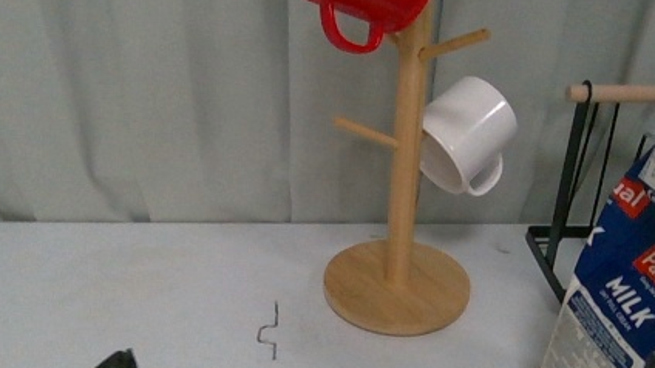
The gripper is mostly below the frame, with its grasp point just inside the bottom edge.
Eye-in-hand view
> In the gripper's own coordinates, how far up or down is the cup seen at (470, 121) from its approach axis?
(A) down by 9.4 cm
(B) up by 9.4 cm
A
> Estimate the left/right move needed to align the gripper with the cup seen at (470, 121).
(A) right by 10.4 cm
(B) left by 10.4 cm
A
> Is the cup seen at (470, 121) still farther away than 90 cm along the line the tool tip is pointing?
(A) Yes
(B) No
B
